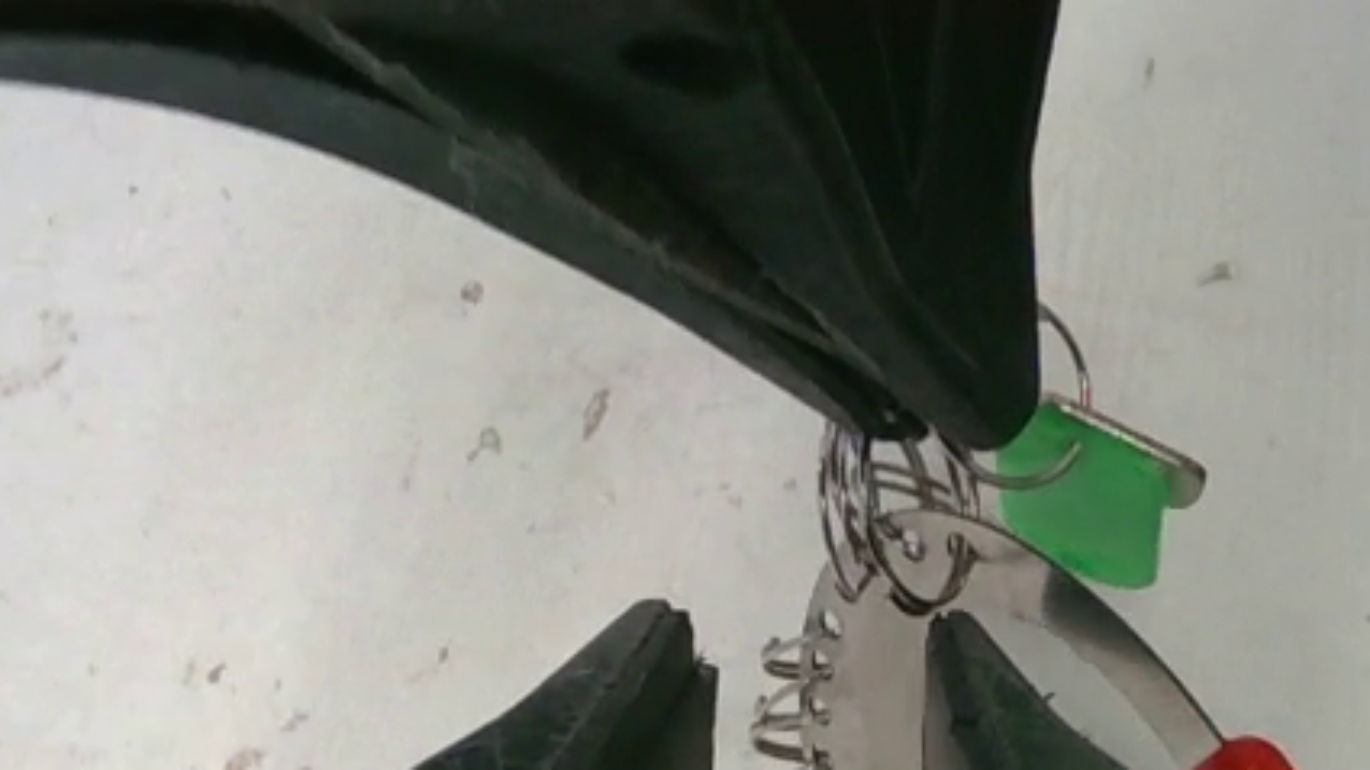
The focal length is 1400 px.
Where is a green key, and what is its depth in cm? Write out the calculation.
Location: (1084, 513)
Opposite edges: (1054, 563), (1122, 427)
Apparent size = sqrt((1122 - 1054)**2 + (563 - 427)**2) = 152 px
Physical size ~ 1.7 cm
Distance from the camera = focal length * physical size / apparent size = 1400 * 1.7 / 152 = 15.7 cm
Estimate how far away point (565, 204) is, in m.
0.106
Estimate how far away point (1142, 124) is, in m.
0.280
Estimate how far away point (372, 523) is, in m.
0.284
